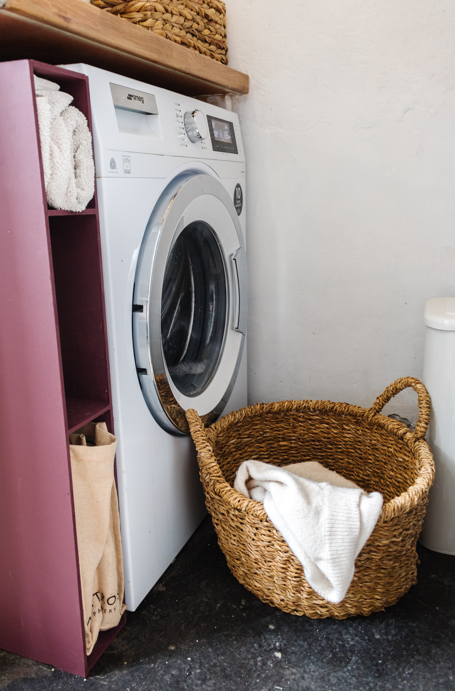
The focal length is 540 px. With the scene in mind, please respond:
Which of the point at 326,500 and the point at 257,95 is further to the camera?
the point at 257,95

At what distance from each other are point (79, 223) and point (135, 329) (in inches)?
9.5

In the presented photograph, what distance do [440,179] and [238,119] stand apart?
0.63 metres

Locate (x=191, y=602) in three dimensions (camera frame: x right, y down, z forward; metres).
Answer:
(-0.09, 0.62, 1.31)

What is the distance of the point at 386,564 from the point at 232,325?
29.4 inches

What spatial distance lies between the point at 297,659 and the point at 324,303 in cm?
100

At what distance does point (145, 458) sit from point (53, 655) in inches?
17.3

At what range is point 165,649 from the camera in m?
1.17

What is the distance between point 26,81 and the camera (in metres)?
0.84

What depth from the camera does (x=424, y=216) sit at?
1.56 meters

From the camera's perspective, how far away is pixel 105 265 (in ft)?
3.41

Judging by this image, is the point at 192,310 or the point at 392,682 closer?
the point at 392,682

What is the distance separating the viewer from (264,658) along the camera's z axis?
116 cm

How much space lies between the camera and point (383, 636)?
3.96 feet

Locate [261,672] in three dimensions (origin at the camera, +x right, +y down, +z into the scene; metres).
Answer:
(0.07, 0.68, 1.12)

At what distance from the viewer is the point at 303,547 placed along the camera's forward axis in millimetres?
1087

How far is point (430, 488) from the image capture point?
57.2 inches

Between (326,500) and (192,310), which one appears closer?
(326,500)

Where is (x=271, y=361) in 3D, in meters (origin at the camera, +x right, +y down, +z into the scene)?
(0.15, 0.05, 1.85)

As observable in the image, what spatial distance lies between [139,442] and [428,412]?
0.74 meters

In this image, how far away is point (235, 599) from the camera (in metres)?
1.33
